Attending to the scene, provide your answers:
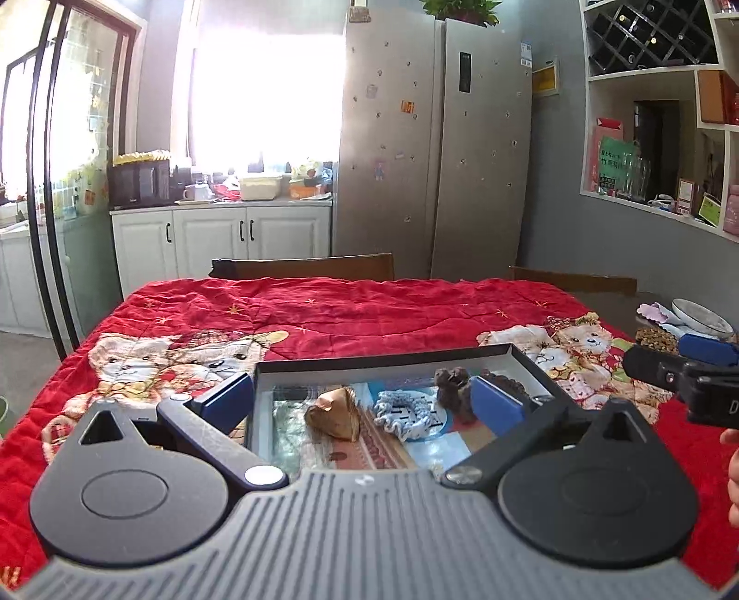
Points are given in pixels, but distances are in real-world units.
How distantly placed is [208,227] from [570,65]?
2.05 metres

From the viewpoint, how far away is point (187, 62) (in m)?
1.73

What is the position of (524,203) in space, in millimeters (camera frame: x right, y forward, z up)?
(789, 1548, 446)

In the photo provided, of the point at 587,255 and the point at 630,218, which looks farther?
the point at 587,255

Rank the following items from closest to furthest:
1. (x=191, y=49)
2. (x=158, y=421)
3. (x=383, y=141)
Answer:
(x=158, y=421) < (x=383, y=141) < (x=191, y=49)

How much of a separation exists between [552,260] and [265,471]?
1.65 m

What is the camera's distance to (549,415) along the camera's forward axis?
0.08 m

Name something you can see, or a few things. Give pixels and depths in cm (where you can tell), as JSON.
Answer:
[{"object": "pale blue knitted ring", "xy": [404, 410]}, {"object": "shallow black tray", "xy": [392, 357], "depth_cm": 39.1}, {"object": "white bowl", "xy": [701, 316]}]

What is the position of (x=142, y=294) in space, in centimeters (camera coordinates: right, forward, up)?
(-44.0, 57.4, -0.2)

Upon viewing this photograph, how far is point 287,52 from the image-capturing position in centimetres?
183.1

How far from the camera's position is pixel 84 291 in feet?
5.19

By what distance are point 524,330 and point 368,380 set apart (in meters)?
0.30

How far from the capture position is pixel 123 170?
5.191 ft

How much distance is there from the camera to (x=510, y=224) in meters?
1.57

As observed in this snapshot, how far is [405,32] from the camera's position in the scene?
1.19 metres

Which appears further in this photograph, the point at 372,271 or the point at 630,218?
the point at 630,218

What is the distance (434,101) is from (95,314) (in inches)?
90.00

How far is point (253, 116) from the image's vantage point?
198.5 cm
